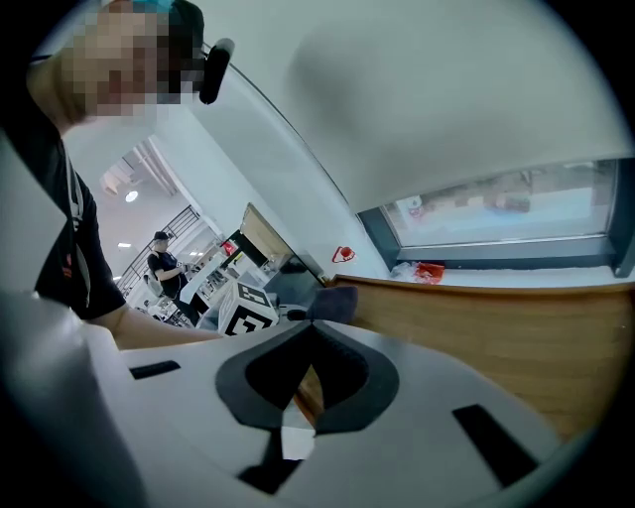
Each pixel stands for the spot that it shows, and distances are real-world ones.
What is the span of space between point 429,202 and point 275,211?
794 mm

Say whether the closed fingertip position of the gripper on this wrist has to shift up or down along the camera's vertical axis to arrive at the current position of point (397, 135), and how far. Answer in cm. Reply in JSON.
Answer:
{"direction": "up", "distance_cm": 29.3}

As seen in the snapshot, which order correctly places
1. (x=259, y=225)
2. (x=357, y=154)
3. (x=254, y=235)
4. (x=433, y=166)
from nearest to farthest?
(x=433, y=166), (x=357, y=154), (x=259, y=225), (x=254, y=235)

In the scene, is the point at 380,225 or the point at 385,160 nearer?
the point at 385,160

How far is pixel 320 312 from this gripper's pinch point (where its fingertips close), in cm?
17.8

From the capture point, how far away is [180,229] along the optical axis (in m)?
5.100

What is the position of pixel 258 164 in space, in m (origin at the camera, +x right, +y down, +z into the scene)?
(-0.161, -0.237, 0.376)

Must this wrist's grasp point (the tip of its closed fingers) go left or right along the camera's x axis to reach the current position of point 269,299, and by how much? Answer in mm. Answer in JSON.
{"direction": "left", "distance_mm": 71}

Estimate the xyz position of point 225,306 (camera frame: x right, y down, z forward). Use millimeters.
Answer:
(-134, 87, 196)

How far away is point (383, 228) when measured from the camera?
1.983 feet

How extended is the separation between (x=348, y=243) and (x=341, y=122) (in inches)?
14.83

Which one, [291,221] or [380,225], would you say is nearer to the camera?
[291,221]

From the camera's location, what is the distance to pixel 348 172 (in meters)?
0.404

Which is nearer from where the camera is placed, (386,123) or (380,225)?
(386,123)

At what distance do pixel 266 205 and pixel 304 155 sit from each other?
0.218 meters

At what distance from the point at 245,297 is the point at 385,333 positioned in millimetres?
240

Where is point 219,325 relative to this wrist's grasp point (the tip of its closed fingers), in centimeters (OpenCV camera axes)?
(-13.2, 6.0, 7.5)

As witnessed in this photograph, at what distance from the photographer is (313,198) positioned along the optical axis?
0.462 metres

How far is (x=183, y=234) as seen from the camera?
5.173 metres

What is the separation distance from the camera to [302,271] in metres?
0.431

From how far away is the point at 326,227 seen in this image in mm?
486

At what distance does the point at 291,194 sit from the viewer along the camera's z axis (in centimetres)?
42.5

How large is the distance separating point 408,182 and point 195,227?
7.465 m

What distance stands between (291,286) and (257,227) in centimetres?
28.0

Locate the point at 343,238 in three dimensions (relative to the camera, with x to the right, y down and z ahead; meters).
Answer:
(0.100, -0.034, 0.521)

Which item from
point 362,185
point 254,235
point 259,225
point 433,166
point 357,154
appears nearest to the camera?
point 433,166

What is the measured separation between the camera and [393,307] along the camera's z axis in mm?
261
